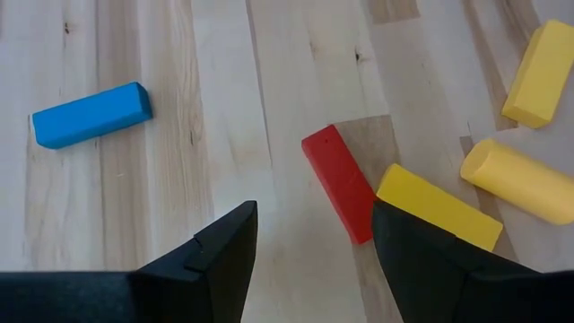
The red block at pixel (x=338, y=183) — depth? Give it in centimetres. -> 18.4 centimetres
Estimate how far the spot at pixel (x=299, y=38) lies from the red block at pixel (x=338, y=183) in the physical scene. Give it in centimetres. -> 11.9 centimetres
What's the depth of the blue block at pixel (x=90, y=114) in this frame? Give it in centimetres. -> 19.9 centimetres
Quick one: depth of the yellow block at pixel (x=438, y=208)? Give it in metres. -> 0.178 metres
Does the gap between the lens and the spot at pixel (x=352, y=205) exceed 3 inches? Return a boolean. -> True
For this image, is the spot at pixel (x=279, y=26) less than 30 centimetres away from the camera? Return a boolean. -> True
